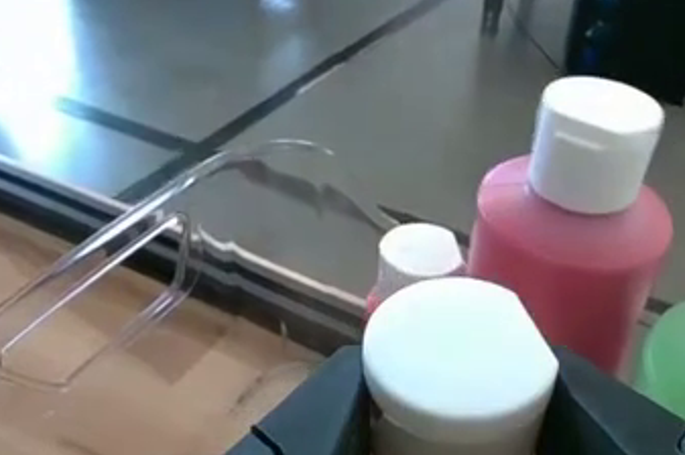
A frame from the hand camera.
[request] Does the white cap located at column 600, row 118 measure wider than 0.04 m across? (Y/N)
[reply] N
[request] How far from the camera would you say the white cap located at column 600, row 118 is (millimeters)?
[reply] roughly 142 mm
